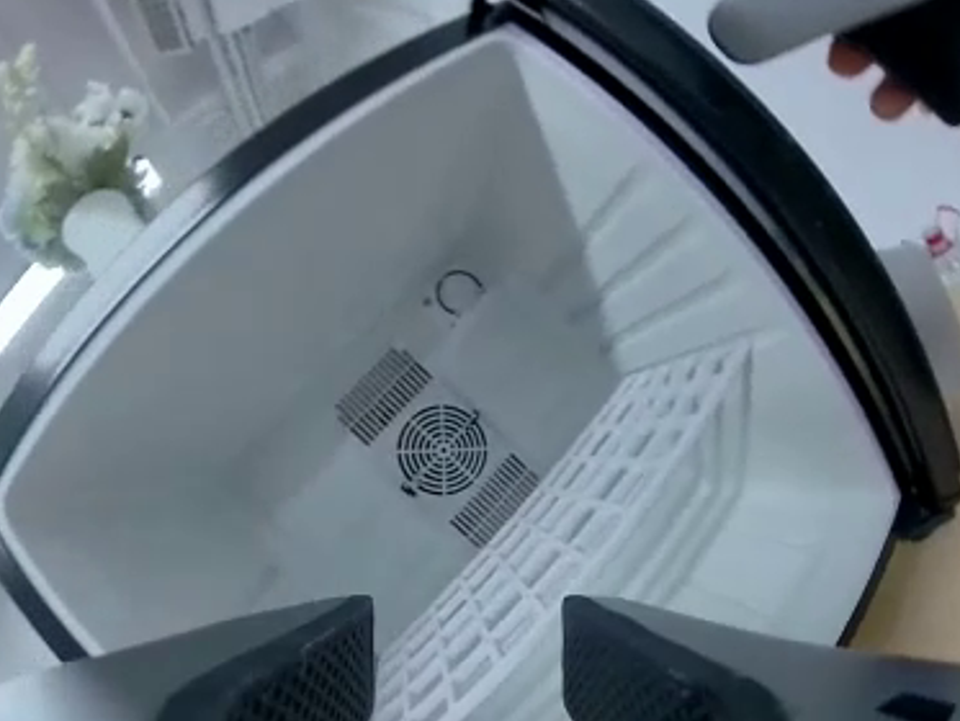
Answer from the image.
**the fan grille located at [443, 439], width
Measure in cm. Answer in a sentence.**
The estimated width of the fan grille located at [443, 439] is 7.9 cm.

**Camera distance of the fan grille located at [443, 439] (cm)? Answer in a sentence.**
The fan grille located at [443, 439] lies at roughly 34.6 cm from the camera.

